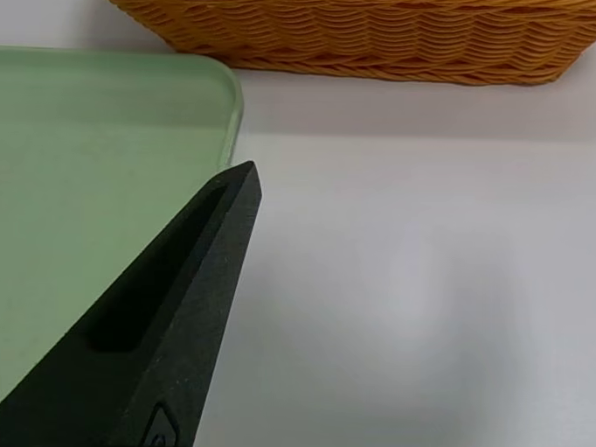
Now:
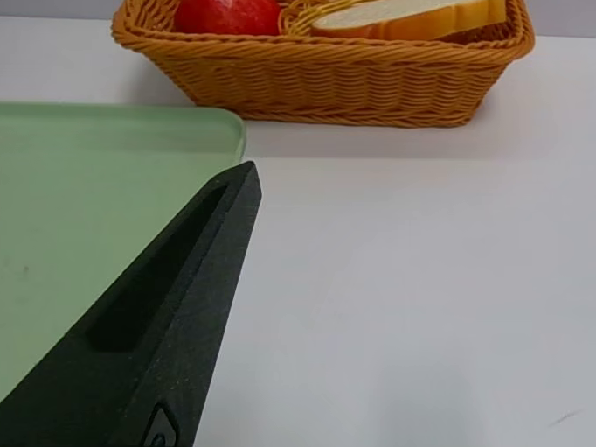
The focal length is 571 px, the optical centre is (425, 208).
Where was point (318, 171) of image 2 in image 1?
[346, 158]
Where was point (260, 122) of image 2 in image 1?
[262, 72]
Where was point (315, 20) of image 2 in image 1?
out of view
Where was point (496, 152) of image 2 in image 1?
out of view
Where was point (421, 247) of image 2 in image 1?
[495, 295]
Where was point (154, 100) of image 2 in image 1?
[112, 33]
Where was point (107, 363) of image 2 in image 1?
on the gripper
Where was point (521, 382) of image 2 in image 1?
out of view
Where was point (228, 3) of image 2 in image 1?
out of view
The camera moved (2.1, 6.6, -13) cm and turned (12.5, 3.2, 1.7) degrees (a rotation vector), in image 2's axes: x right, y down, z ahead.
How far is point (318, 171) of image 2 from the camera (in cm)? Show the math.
Same point in image 1: (346, 158)
Lens distortion: small
Without the rotation = (346, 158) rotated by (-12.5, -3.2, -1.7) degrees = (313, 286)
Shift in y = 286 − 171 = 115 px
Pixels from centre = 286 − 208 = 78 px
Depth = (focal length × move down − pixels from centre × move ahead) ÷ shift = (571 × 6.6 − 78 × (-13)) ÷ 115 = (3768.6 − (-1014)) ÷ 115 = 4782.6 ÷ 115 = 41.6 cm
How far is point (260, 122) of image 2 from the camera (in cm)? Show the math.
Same point in image 1: (262, 72)
Lens distortion: small
Without the rotation = (262, 72) rotated by (-12.5, -3.2, -1.7) degrees = (230, 203)
Shift in y = 203 − 122 = 81 px
Pixels from centre = 203 − 208 = -5 px
Depth = (focal length × move down − pixels from centre × move ahead) ÷ shift = (571 × 6.6 − (-5) × (-13)) ÷ 81 = (3768.6 − 65) ÷ 81 = 3703.6 ÷ 81 = 45.7 cm
